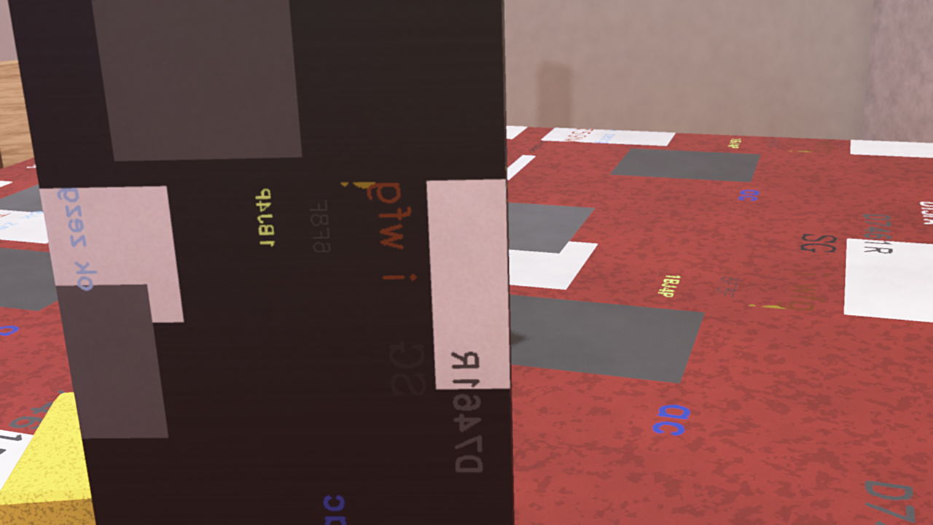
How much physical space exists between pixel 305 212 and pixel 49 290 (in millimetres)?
377

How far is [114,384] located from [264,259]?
4.0cm

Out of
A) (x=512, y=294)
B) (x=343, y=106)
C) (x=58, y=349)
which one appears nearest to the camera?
(x=343, y=106)

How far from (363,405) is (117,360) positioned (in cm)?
4.8

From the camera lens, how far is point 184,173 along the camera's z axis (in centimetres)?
19.6

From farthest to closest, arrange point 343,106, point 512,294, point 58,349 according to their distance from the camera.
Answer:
point 512,294, point 58,349, point 343,106

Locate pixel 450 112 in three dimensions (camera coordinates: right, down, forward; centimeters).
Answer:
(-0.3, -2.6, 19.0)

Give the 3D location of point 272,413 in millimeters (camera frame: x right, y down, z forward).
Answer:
(-38, 29, 212)

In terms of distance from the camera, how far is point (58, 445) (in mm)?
313

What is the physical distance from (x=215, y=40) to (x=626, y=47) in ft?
12.751

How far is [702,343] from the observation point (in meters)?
0.446

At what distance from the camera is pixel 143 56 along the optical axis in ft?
0.621

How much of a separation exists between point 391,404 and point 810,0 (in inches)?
165.35

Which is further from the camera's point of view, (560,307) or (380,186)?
(560,307)

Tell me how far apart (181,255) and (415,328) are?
45 millimetres

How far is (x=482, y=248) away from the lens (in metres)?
0.198

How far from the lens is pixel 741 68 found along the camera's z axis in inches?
161.04

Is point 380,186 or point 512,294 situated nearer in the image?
point 380,186

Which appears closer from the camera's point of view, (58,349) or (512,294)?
(58,349)

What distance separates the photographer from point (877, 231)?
57.6 cm

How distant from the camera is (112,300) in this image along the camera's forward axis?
0.205 meters

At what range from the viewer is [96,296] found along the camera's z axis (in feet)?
0.672

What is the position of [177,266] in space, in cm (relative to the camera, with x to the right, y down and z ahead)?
(-5.4, 0.1, 20.2)
